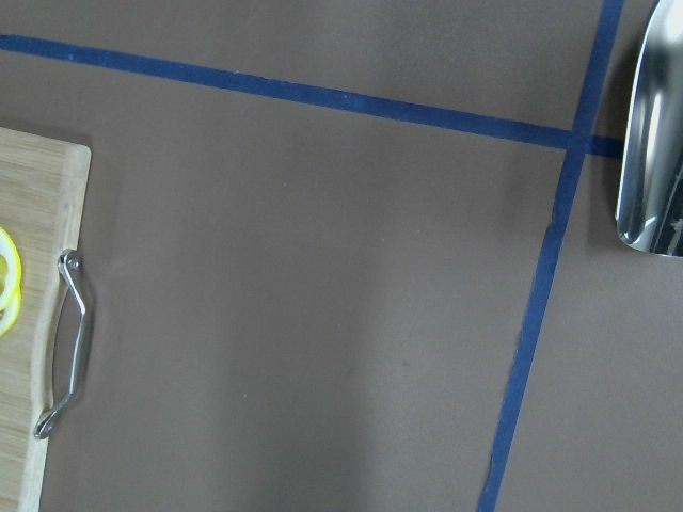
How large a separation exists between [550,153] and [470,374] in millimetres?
132

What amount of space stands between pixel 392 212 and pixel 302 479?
17.4cm

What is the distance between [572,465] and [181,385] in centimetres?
23.8

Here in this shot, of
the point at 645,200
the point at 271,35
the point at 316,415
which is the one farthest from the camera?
the point at 316,415

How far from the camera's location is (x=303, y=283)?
29.0 centimetres

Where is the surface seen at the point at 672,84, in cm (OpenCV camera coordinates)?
(16.1, -8.3, 23.9)

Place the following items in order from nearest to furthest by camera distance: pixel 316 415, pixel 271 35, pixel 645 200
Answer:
pixel 645 200 → pixel 271 35 → pixel 316 415

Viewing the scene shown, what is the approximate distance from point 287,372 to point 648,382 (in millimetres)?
206

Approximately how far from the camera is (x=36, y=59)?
0.291 meters

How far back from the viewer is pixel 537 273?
0.274 metres

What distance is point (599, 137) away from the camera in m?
0.262

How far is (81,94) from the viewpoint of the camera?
0.290 metres

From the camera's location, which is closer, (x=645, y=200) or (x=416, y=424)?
(x=645, y=200)

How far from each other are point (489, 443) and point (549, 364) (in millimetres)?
58

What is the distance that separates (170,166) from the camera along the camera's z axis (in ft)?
0.951

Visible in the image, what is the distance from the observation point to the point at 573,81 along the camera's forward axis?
0.260 m

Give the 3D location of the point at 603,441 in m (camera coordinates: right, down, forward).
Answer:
(0.150, 0.107, 0.282)

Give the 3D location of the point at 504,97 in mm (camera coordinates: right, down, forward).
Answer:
(87, -84, 265)

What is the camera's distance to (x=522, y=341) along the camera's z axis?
11.02 inches

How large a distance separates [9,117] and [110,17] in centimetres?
8.8

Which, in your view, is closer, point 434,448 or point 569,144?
point 569,144

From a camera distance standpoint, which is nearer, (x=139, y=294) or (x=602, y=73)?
(x=602, y=73)

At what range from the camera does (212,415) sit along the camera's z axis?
307mm
